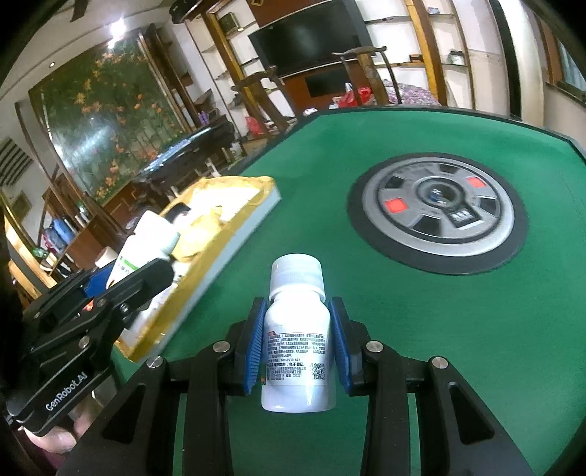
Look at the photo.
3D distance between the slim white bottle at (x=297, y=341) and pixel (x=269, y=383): 2.3 centimetres
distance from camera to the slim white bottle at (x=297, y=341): 8.5 centimetres
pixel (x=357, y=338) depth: 7.9 centimetres
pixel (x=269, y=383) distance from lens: 8.1 centimetres
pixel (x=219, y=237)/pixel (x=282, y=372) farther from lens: Pixel (x=219, y=237)
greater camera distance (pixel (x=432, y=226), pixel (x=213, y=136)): Pixel (x=213, y=136)
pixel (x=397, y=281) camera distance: 16.6 centimetres
